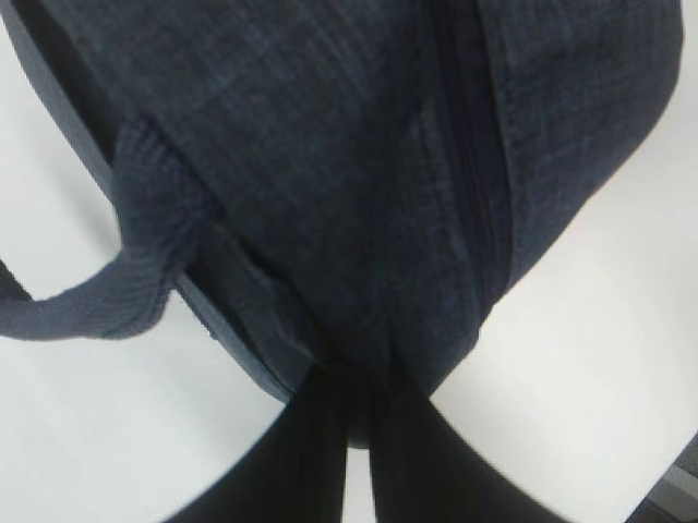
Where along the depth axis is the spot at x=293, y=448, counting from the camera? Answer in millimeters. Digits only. 78
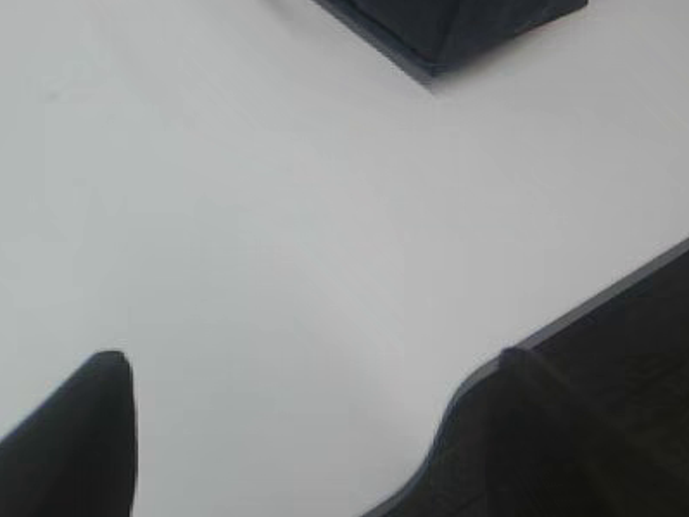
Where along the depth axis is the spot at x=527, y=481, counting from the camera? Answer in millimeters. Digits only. 104
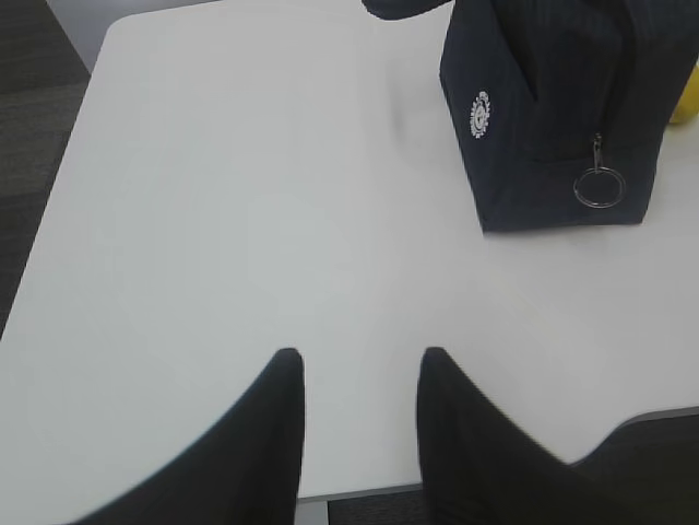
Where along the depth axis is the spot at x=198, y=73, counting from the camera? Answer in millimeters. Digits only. 504
